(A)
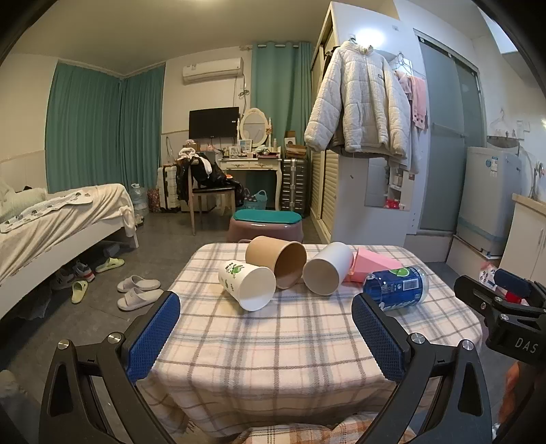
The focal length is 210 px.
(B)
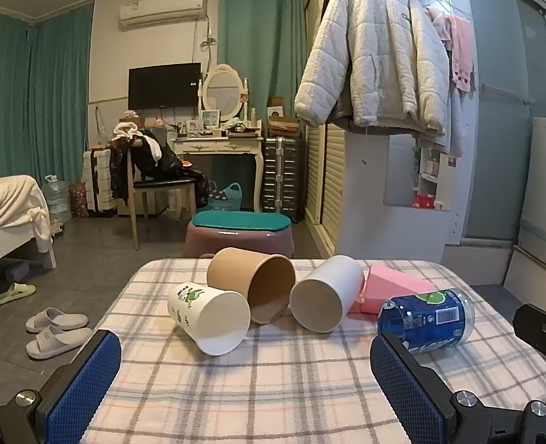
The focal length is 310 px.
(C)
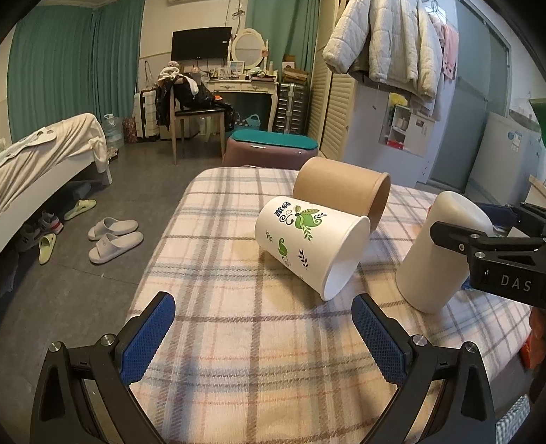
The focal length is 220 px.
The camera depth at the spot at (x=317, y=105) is 1.90 m.
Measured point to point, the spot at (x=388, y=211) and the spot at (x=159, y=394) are 0.35 m apart.
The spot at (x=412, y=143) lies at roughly 1.18 m from the camera.
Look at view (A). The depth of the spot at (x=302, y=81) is 2.23 m.
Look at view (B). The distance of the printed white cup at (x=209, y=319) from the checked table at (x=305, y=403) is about 0.12 m.
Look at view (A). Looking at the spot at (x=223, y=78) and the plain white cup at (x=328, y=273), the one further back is the spot at (x=223, y=78).
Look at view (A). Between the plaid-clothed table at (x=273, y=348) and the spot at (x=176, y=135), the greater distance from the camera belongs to the spot at (x=176, y=135).
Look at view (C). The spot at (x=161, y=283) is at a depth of 0.16 m.
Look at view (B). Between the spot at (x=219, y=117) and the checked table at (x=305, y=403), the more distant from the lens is the spot at (x=219, y=117).
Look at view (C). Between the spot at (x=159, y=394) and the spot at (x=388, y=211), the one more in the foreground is the spot at (x=159, y=394).
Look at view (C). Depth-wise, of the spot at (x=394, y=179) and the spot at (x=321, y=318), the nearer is the spot at (x=321, y=318).
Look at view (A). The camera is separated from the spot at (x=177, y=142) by 2.72 m.
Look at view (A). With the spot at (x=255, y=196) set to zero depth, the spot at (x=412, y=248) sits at -0.85 m.
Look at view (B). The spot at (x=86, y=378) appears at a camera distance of 0.07 m.
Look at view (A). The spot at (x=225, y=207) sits 2.81 m from the camera.
